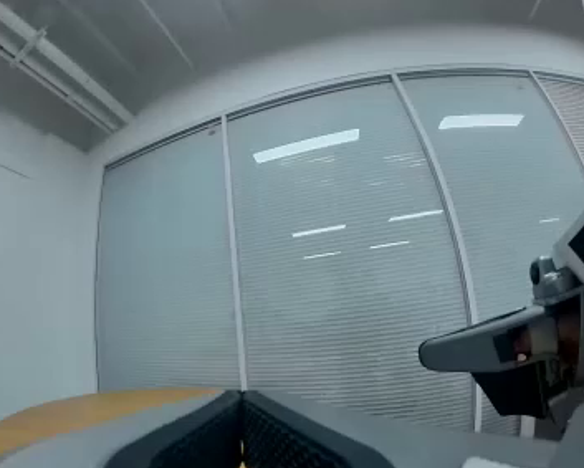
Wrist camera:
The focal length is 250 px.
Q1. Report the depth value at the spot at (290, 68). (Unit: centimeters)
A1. about 165.7 cm

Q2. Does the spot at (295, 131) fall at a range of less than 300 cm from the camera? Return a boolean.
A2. true

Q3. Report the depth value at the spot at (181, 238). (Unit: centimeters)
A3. about 139.4 cm

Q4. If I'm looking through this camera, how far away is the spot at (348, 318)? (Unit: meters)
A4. about 1.122 m

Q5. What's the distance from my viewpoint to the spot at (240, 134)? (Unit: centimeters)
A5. about 155.8 cm

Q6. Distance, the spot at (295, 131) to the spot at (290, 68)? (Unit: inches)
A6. about 22.8 in

